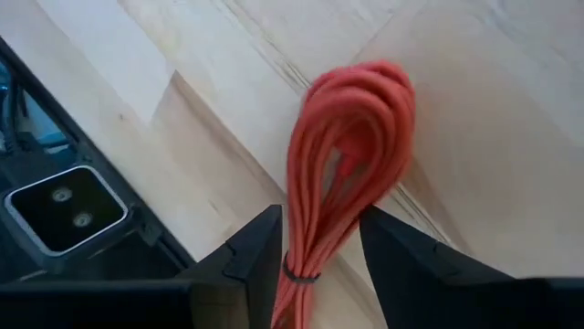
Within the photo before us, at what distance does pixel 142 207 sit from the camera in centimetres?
18.9

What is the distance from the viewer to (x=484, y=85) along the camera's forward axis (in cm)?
8.4

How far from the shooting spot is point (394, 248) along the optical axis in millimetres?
77

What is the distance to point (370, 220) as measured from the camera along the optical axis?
0.094 m

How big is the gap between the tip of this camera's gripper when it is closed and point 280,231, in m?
0.023

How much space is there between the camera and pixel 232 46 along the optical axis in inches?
4.71

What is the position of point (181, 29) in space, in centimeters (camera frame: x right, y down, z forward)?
(-5.1, -5.9, 12.9)

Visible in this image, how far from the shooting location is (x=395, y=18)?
88mm

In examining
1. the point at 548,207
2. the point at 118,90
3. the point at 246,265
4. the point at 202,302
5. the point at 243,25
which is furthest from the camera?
the point at 118,90

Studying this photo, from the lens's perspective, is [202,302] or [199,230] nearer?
[202,302]

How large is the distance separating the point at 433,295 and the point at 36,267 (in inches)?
7.38

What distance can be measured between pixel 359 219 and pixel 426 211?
25 mm

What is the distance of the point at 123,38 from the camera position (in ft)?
0.489

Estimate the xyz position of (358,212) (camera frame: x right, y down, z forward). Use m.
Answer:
(0.022, 0.017, 0.107)

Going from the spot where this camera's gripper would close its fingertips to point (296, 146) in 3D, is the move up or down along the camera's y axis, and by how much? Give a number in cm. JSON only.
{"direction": "up", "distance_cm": 2.5}

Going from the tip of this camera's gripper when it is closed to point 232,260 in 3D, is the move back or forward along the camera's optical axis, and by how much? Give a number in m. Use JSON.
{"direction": "back", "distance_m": 0.044}

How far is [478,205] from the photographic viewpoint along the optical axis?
3.85 inches

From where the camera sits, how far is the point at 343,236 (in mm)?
116

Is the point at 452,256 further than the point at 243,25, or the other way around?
the point at 243,25

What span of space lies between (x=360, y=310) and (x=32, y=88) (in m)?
0.256

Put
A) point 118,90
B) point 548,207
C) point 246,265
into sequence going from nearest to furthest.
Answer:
point 246,265 → point 548,207 → point 118,90

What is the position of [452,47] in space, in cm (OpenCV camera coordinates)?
(4.4, -3.4, 8.4)

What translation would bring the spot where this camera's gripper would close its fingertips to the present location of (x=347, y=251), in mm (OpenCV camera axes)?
(12, 21, 23)

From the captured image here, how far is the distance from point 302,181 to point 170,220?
0.125m

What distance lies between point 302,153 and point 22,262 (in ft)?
0.524

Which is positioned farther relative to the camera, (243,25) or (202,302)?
(243,25)

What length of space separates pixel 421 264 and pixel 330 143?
0.048 m
